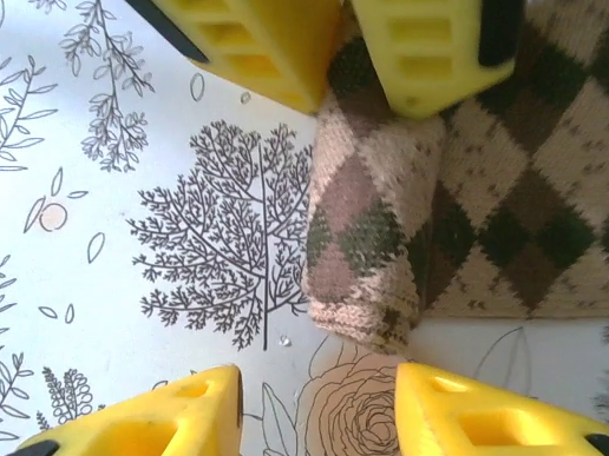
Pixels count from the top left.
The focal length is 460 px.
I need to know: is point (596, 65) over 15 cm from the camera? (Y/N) N
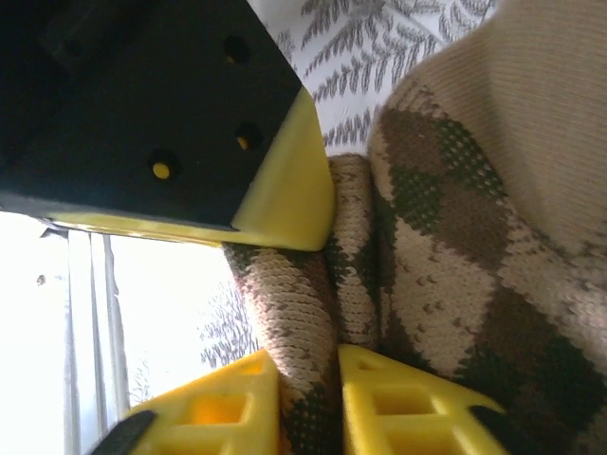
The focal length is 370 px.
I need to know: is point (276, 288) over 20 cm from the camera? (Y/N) N
